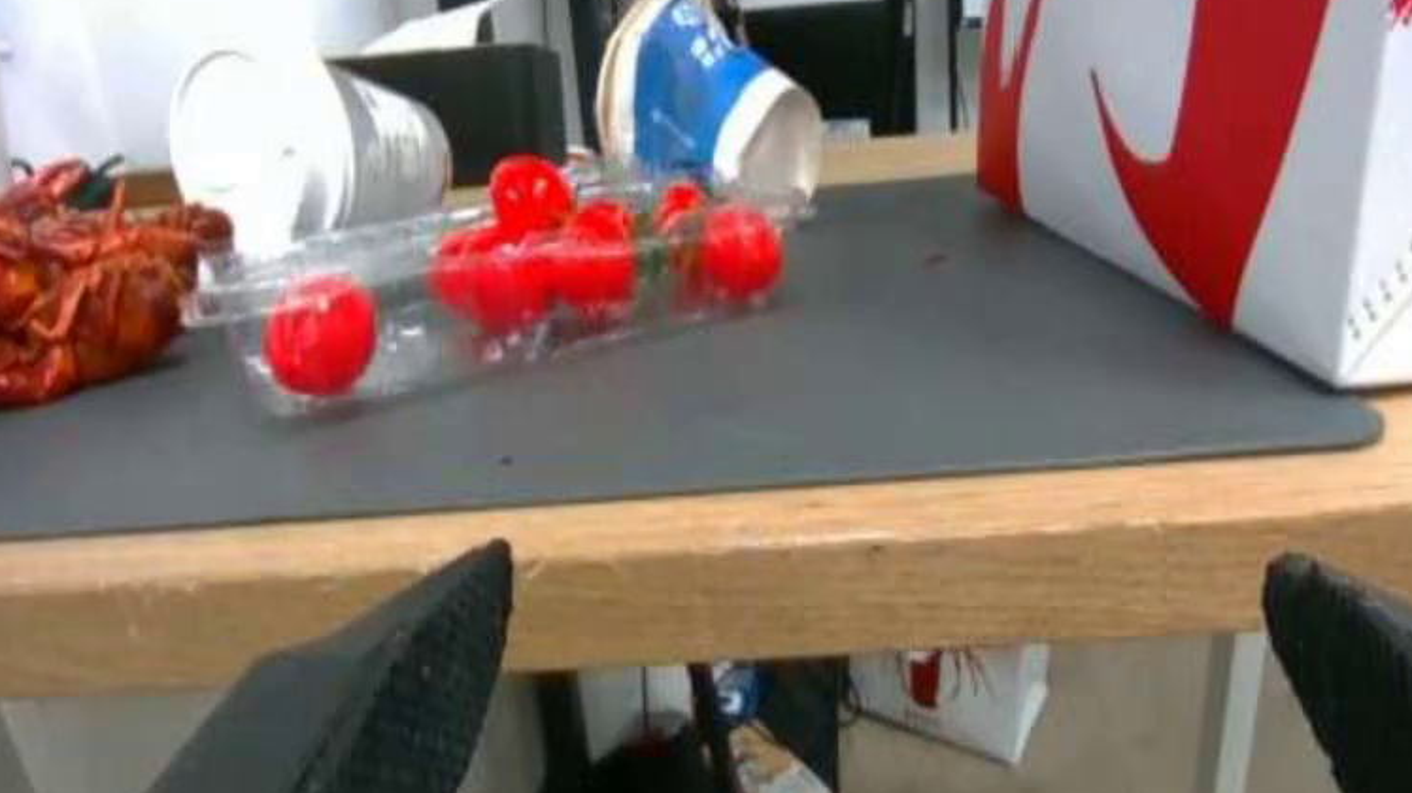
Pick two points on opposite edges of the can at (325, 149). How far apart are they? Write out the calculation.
Physical span ≈ 15.3 cm
Edges: (170, 149), (450, 149)
Span in the image = 450 - 170 = 280 px
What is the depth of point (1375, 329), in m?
0.223
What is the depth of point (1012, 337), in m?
0.287
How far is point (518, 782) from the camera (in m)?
1.199
